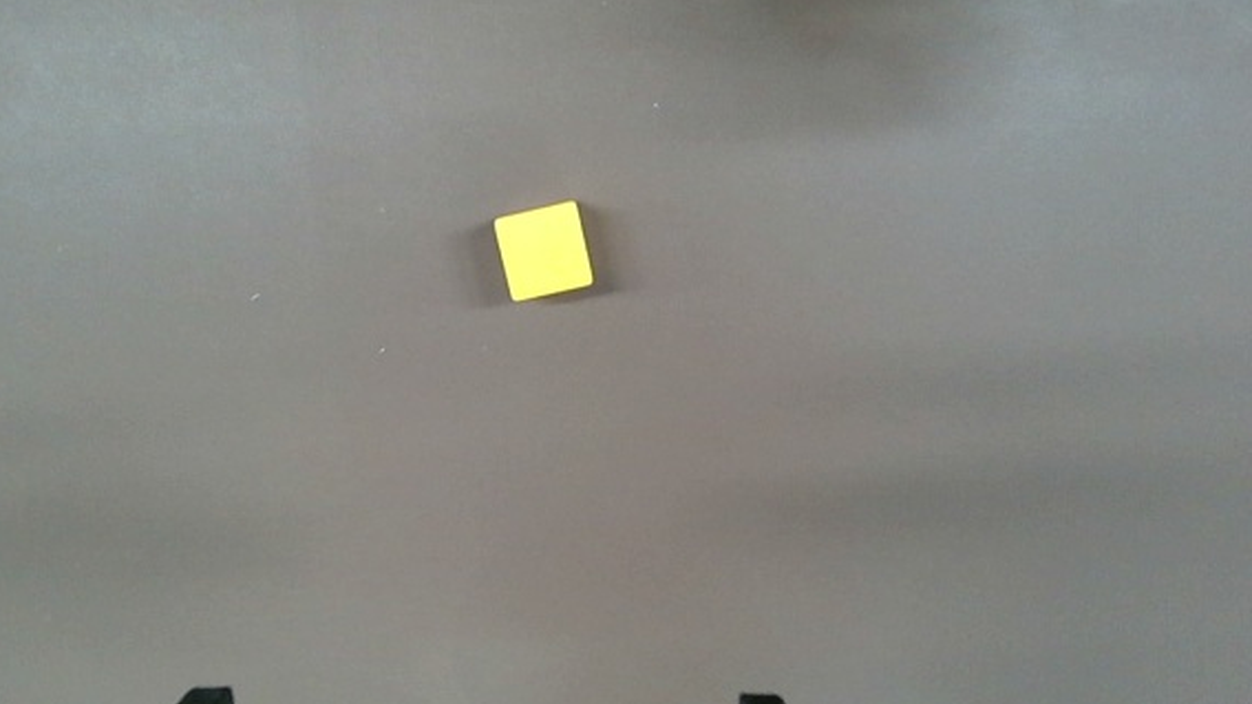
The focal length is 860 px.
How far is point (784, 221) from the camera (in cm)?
53.8
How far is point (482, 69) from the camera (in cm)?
52.0
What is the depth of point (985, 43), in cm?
50.8
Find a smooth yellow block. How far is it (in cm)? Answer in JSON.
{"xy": [542, 241], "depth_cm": 49.5}
